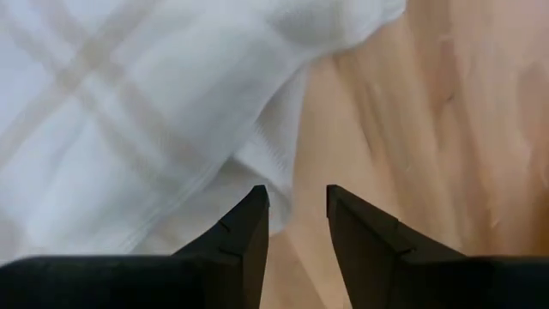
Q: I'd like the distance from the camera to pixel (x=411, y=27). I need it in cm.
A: approximately 11.2 centimetres
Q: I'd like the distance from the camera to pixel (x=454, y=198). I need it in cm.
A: approximately 14.3 centimetres
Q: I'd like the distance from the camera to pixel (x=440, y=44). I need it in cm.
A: approximately 11.6 centimetres
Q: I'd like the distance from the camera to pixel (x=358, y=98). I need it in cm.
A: approximately 11.8 centimetres
